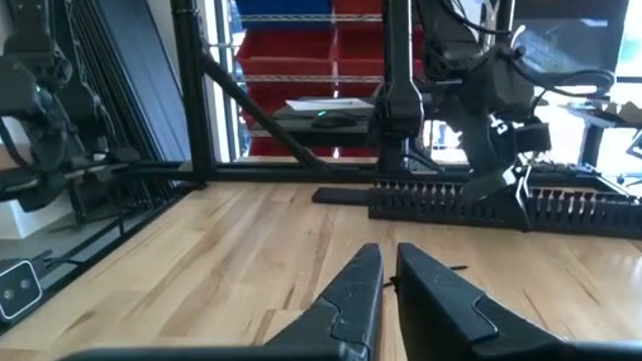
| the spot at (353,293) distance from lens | 7 centimetres |
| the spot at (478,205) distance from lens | 55 centimetres |
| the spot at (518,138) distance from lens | 49 centimetres |
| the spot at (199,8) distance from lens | 71 centimetres |
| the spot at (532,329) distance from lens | 6 centimetres |
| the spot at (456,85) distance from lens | 51 centimetres |
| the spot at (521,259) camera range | 46 centimetres |
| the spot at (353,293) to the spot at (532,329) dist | 3 centimetres |
